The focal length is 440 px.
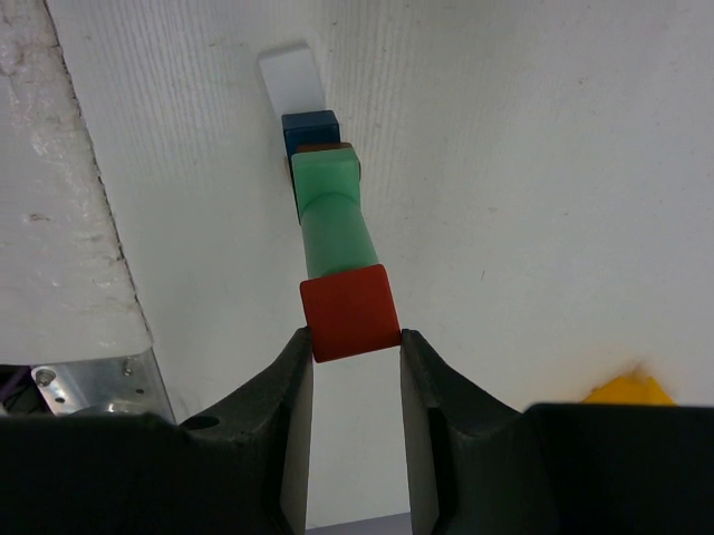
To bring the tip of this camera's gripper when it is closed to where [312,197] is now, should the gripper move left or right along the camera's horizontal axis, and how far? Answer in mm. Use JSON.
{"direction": "left", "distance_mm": 23}

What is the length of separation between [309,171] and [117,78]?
0.422 ft

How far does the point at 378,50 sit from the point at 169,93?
11.9cm

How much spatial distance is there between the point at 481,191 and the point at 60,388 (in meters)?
0.352

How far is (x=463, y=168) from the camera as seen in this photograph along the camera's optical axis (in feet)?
0.983

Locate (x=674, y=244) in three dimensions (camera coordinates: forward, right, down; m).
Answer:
(0.376, 0.267, -0.026)

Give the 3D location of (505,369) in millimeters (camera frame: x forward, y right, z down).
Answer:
(435, 139, 94)

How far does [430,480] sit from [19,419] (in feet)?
0.190

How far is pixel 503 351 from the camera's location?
41.8cm

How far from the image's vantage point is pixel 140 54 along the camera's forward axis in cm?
22.8

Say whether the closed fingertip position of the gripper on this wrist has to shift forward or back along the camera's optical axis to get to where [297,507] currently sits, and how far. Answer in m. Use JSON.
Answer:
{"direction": "back", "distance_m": 0.067}

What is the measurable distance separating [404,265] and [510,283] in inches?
3.84

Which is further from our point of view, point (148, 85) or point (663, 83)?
point (663, 83)

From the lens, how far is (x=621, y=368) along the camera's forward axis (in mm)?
466

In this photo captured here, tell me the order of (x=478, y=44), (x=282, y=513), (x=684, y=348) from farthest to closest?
(x=684, y=348), (x=478, y=44), (x=282, y=513)

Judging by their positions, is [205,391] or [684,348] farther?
[684,348]

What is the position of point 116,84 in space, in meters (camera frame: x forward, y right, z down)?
(0.234, -0.134, -0.103)

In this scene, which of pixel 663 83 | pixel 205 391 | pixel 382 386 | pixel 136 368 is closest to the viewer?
pixel 663 83

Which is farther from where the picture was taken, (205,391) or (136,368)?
(205,391)

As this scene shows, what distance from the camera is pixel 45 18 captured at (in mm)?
210

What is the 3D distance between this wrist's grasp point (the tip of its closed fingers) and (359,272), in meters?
0.020

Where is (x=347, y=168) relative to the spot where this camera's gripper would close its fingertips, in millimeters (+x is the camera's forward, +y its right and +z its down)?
(48, -7, -65)

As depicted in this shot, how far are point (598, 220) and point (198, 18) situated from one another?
0.310m

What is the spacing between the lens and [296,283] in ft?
1.081

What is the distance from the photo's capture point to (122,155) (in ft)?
0.836

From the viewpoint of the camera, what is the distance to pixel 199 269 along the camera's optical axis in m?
0.307

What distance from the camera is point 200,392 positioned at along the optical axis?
14.82 inches
